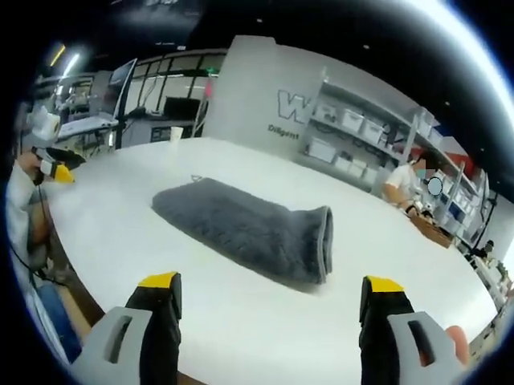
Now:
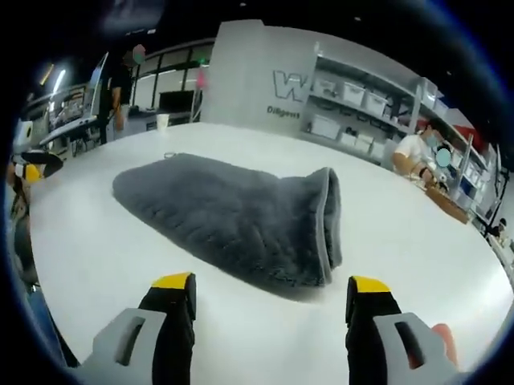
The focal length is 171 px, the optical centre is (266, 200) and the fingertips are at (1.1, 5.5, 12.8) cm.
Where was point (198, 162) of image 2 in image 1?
[225, 190]
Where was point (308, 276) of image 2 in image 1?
[312, 277]
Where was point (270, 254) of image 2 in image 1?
[290, 264]
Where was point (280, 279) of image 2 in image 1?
[296, 279]
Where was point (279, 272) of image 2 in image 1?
[295, 275]
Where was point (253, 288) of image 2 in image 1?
[274, 283]
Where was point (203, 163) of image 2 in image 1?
[229, 191]
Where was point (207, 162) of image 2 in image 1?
[232, 191]
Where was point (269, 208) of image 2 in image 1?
[286, 234]
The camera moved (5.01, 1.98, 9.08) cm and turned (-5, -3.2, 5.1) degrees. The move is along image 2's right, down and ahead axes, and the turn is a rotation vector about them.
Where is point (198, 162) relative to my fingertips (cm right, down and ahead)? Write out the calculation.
In image 1: (225, 190)
Lens distortion: too large to triangulate
Depth by eye ≈ 29.2 cm
Right of the camera ≈ -12.6 cm
Down from the camera ≈ -7.0 cm
From the fingertips = (right, down, depth) - fingertips = (-12.6, -7.0, 29.2) - (1.1, 5.5, 12.8) = (-13.7, -12.5, 16.4) cm
Would the fingertips close on that exact spot? no
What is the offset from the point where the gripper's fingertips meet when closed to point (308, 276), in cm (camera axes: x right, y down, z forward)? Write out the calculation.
In image 1: (312, 277)
Lens distortion: too large to triangulate
Depth by eye ≈ 13.0 cm
Right of the camera ≈ 3.5 cm
Down from the camera ≈ 6.5 cm
From the fingertips = (right, down, depth) - fingertips = (3.5, 6.5, 13.0) - (1.1, 5.5, 12.8) = (2.4, 1.0, 0.2) cm
Would the fingertips close on that exact spot? maybe
